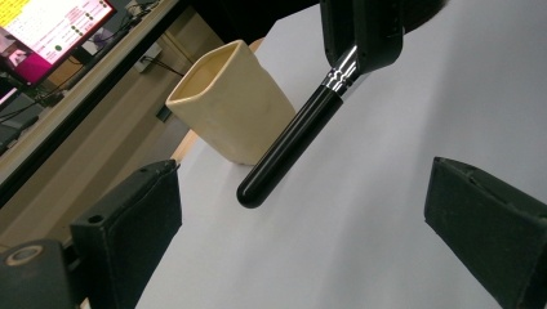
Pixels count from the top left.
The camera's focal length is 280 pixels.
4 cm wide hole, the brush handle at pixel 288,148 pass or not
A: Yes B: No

A

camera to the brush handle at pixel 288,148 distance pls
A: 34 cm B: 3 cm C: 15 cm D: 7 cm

C

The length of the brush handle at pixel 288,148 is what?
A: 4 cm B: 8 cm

B

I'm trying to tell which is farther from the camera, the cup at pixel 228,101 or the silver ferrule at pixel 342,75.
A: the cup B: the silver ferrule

A

